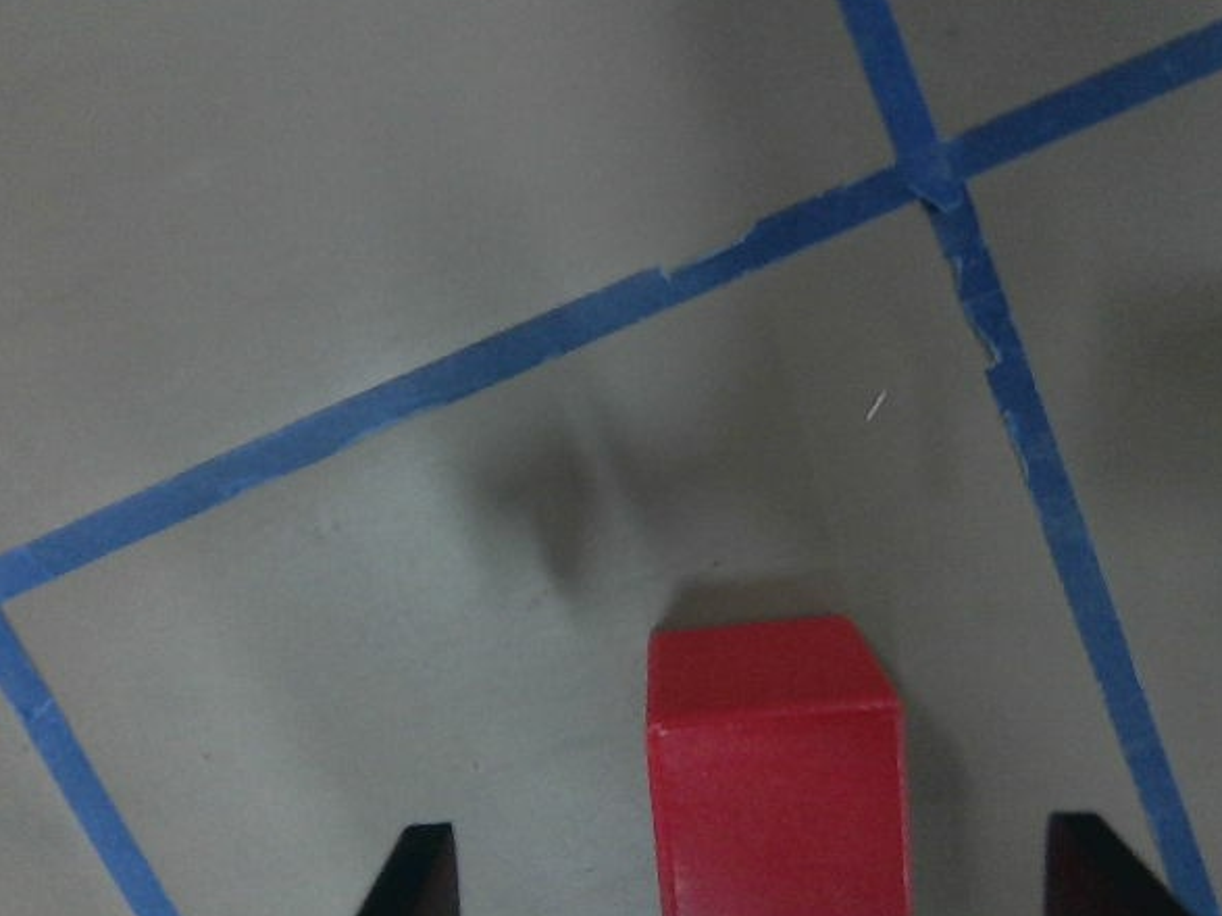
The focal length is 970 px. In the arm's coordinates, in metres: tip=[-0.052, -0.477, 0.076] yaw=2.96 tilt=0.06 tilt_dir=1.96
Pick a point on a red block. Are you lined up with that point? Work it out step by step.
Red block: at (773, 717)
Spot straight below the gripper: (731, 770)
Gap right in the image ≈ 0.008 m
Gap up in the image ≈ 0.010 m
Image right, in the arm's axes = (cos(yaw), sin(yaw)) = (cos(2.96), sin(2.96)) = (-0.984, 0.181)
Image up, in the arm's axes = (-sin(yaw), cos(yaw)) = (-0.181, -0.984)
Move = gap right * image right + gap up * image up = 0.008 * (-0.984, 0.181) + 0.010 * (-0.181, -0.984) = (-0.010, -0.008) m
New position = tip + move = (-0.052, -0.477) + (-0.010, -0.008) = (-0.062, -0.485) m
Length of the move = sqrt((-0.010)^2 + (-0.008)^2) = 0.013 m
Lined up (within 0.02 m)? 0.013 < 0.02, so yes
